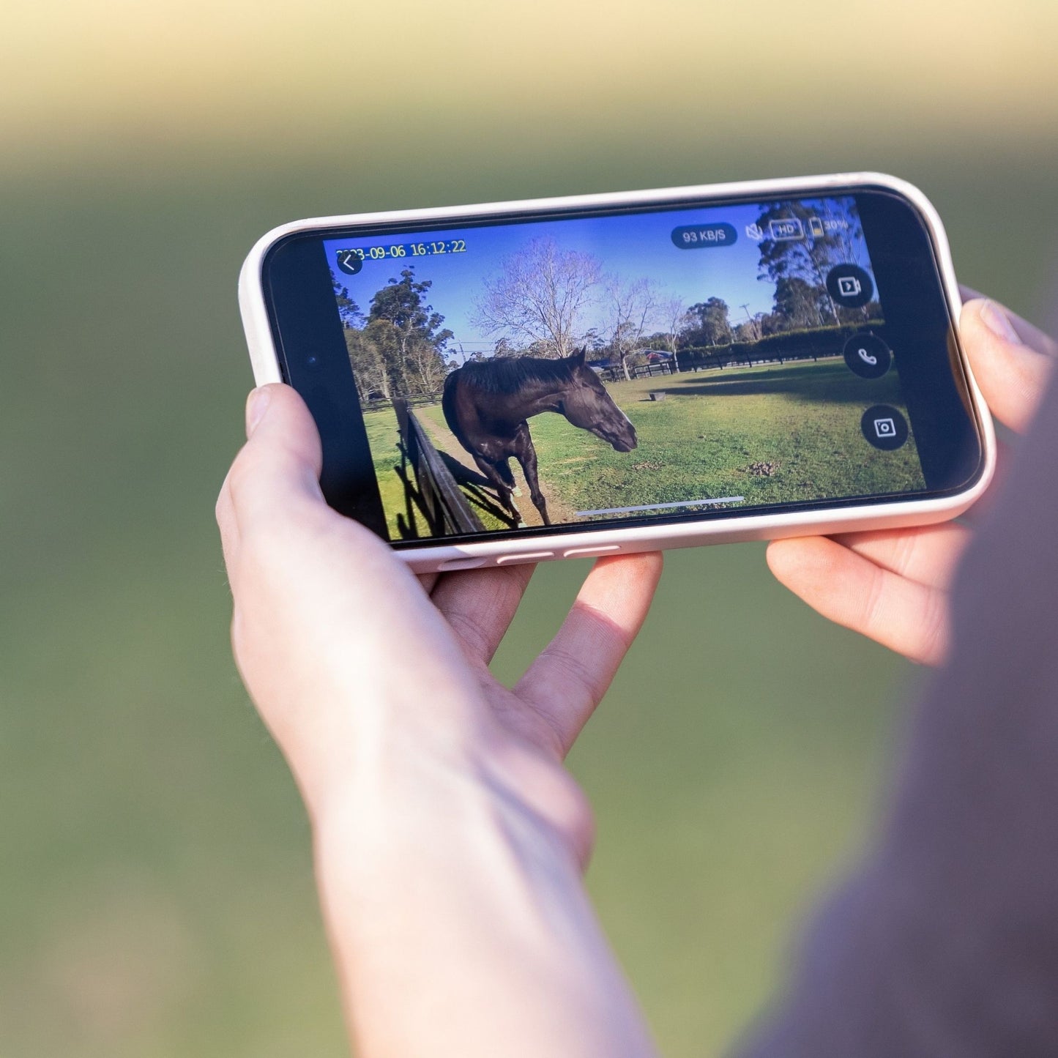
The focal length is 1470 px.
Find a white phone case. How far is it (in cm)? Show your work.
Pixel: (641, 532)
Edges: (244, 326), (991, 437)
Apparent size = sqrt((991 - 244)**2 + (437 - 326)**2) = 755 px
True size ~ 14.9 cm
Depth = focal length * true size / apparent size = 1470 * 14.9 / 755 = 29.0 cm
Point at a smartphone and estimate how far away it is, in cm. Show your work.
Pixel: (625, 370)
Edges: (255, 364), (969, 375)
Apparent size = sqrt((969 - 255)**2 + (375 - 364)**2) = 714 px
True size ~ 14.4 cm
Depth = focal length * true size / apparent size = 1470 * 14.4 / 714 = 29.6 cm
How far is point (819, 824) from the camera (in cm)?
39.7
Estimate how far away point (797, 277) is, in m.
0.304
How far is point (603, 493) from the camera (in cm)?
29.1
